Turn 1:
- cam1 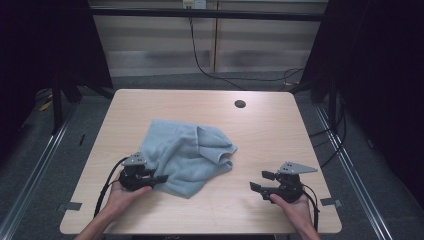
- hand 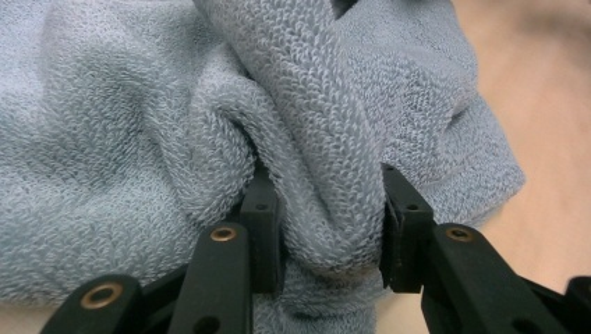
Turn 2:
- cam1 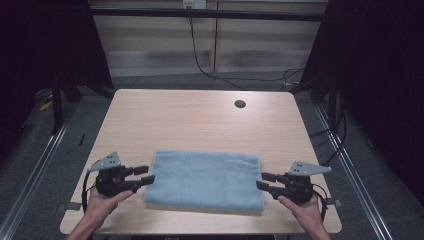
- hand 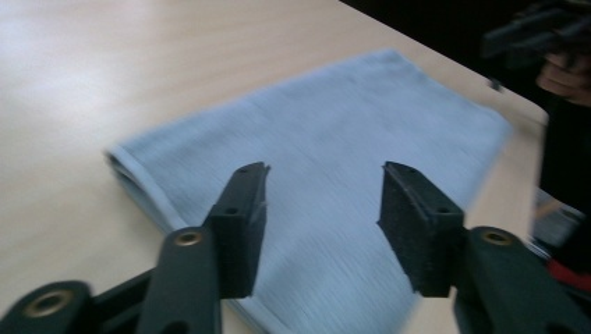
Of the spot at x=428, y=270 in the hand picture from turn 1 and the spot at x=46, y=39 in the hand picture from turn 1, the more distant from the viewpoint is the spot at x=46, y=39 in the hand picture from turn 1.
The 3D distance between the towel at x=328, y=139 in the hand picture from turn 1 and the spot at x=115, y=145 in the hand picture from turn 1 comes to 72 millimeters.
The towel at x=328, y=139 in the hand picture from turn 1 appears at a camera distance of 79 millimeters.
